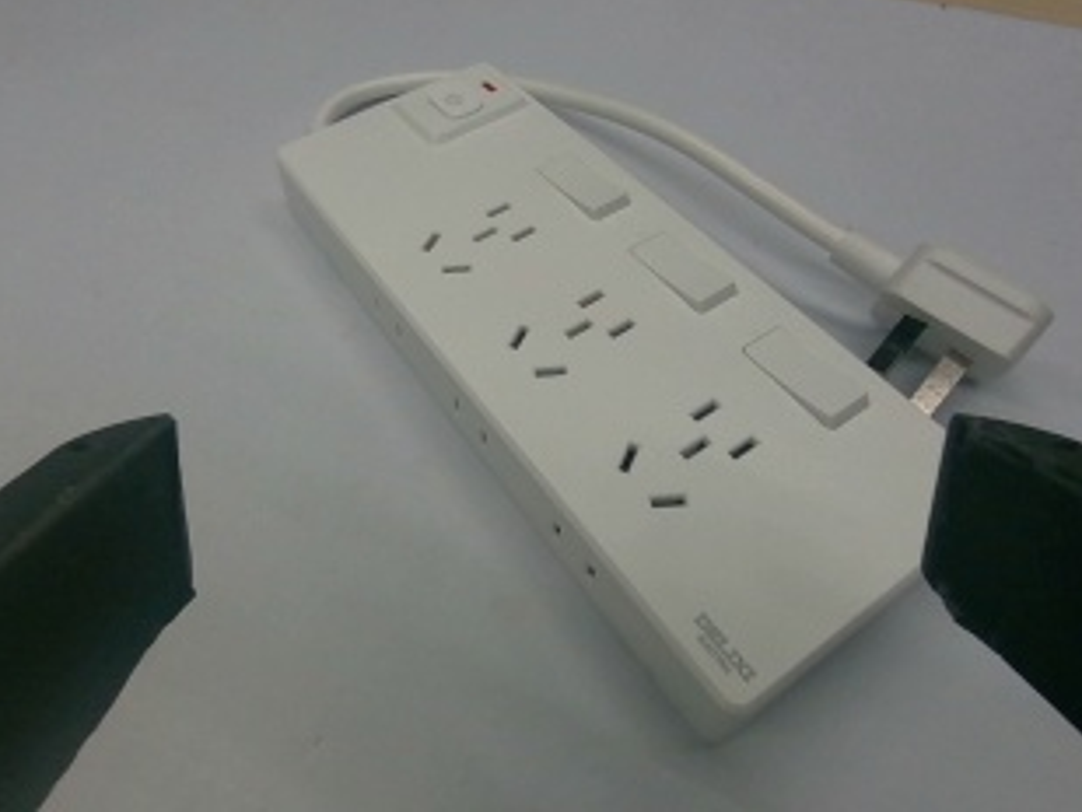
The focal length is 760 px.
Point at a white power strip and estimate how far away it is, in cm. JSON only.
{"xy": [712, 456], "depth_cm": 17.4}
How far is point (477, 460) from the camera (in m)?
0.205
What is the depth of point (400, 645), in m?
0.177
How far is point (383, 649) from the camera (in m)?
0.177
